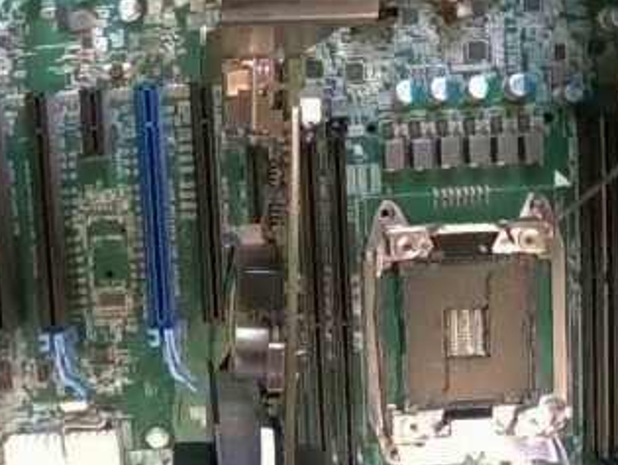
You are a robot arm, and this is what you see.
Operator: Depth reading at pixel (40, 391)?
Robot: ~28.7 cm.
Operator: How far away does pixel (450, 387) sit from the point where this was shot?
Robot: ~30.5 cm.
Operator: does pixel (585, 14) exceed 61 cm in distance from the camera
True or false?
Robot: False.
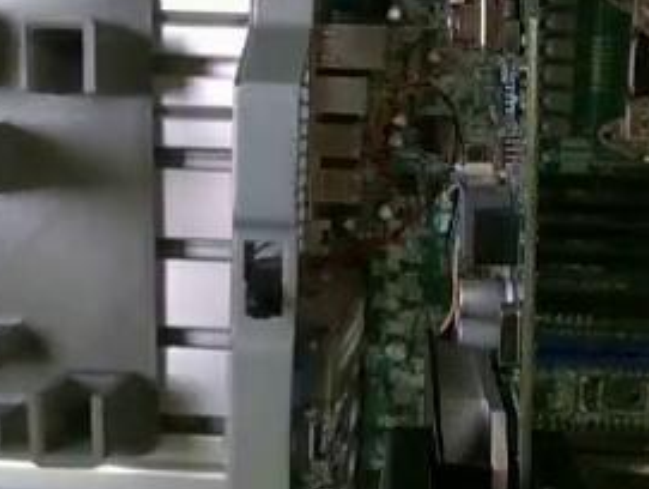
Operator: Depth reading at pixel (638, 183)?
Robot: ~36.9 cm.
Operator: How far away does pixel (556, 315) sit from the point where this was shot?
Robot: ~38.2 cm.
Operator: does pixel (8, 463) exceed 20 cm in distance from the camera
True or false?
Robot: True.
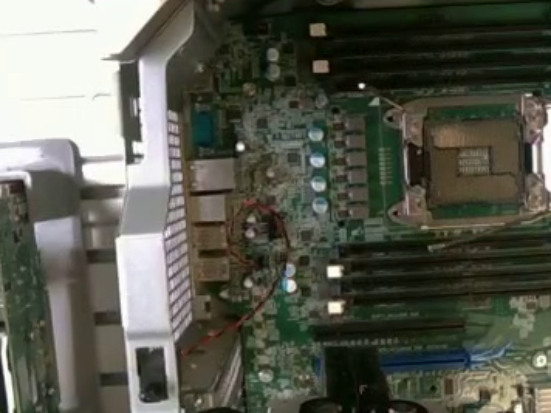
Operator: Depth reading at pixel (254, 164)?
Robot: ~35.8 cm.
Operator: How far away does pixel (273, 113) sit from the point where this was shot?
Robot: ~35.5 cm.
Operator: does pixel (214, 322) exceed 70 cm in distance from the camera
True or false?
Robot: False.
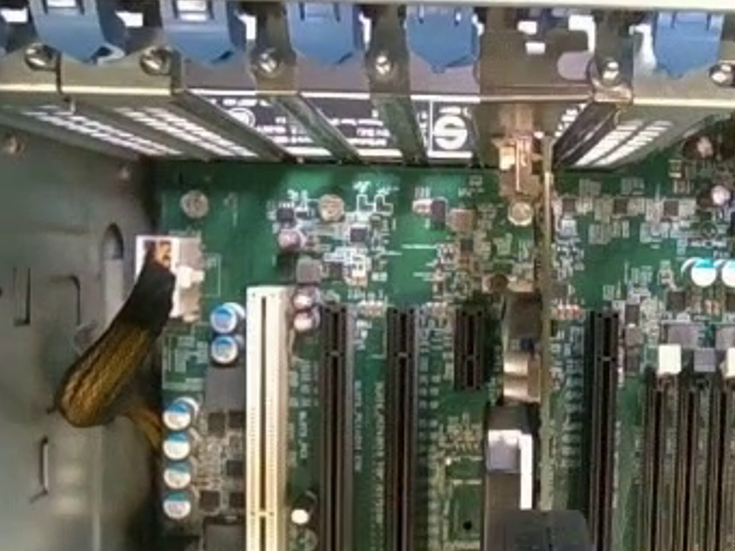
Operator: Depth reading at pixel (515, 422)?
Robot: ~19.6 cm.
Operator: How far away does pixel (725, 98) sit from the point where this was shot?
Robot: ~14.9 cm.
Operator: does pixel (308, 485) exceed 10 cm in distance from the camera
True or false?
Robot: True.
